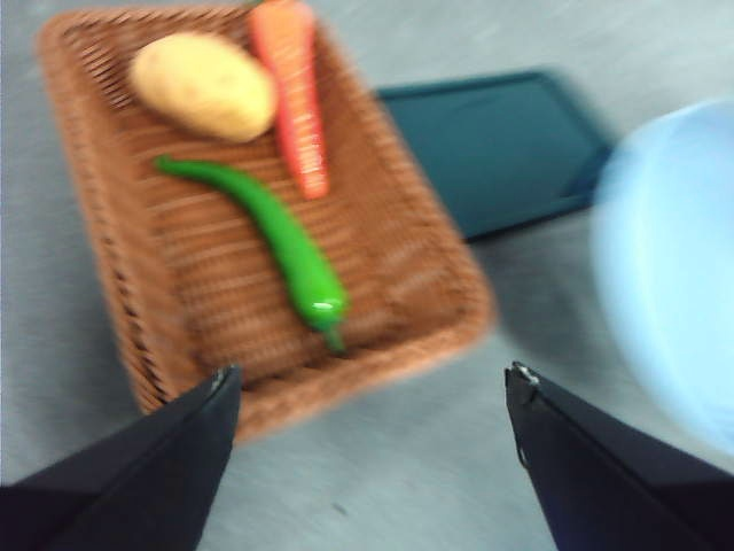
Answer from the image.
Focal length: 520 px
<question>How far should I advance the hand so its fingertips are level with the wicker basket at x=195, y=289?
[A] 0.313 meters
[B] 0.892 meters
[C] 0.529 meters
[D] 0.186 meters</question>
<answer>[D]</answer>
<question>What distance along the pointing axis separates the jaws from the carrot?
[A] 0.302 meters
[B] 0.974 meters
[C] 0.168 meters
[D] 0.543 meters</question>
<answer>[A]</answer>
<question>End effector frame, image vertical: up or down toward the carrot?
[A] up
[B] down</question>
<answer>[A]</answer>
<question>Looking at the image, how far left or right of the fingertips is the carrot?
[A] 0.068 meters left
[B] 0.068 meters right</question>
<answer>[A]</answer>
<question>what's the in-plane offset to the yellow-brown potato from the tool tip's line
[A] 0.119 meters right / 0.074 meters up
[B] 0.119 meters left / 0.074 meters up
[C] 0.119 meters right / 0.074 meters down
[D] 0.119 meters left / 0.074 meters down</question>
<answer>[B]</answer>
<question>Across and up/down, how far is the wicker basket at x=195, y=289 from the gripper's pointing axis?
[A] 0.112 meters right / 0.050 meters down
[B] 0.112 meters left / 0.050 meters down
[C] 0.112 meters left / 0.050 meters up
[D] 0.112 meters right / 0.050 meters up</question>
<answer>[B]</answer>
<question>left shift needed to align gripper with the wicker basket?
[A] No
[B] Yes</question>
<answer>[B]</answer>
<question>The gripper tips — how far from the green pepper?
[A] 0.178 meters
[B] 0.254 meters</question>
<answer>[A]</answer>
